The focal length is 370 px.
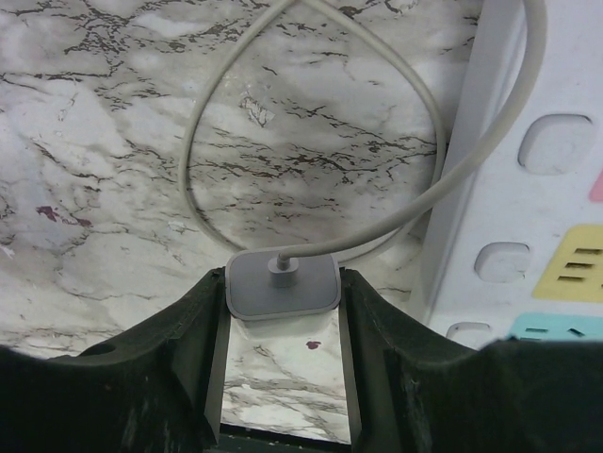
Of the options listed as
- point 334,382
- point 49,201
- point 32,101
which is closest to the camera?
point 32,101

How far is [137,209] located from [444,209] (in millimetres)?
127

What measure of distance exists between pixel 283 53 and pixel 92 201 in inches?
4.26

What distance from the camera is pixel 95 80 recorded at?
0.13m

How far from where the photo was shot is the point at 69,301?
215 mm

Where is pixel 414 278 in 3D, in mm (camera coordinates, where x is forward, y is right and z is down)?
(173, 51, 23)

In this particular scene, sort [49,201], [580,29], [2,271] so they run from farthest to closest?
1. [2,271]
2. [49,201]
3. [580,29]

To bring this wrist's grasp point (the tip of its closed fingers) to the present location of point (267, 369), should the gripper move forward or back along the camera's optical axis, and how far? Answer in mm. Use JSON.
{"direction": "forward", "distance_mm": 92}

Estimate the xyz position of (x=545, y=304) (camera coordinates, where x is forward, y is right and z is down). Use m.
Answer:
(0.130, 0.086, 0.027)

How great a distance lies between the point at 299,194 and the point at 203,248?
5.7 cm

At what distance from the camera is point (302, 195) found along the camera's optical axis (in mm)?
149

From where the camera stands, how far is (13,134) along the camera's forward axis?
0.14 m

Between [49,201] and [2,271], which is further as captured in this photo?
[2,271]

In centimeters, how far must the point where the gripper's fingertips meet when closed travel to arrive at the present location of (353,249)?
3.3

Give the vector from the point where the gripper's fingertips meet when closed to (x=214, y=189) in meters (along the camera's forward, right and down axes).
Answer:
(0.002, -0.031, -0.036)

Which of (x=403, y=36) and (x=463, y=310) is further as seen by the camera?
(x=463, y=310)

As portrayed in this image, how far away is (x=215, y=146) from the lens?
139 mm

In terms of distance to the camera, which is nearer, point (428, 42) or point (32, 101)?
point (428, 42)

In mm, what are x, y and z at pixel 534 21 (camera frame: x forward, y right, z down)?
(77, 48, -44)

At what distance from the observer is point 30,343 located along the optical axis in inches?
9.98

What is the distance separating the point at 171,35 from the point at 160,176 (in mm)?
56

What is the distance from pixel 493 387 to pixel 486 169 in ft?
0.26

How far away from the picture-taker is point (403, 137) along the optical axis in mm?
128

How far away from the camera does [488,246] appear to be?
11.7 centimetres

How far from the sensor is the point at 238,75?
12.0 centimetres

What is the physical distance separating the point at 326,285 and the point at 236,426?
24.2 centimetres

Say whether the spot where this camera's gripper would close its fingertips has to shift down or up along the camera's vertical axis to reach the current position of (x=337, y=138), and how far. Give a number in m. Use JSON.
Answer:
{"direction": "up", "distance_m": 0.052}
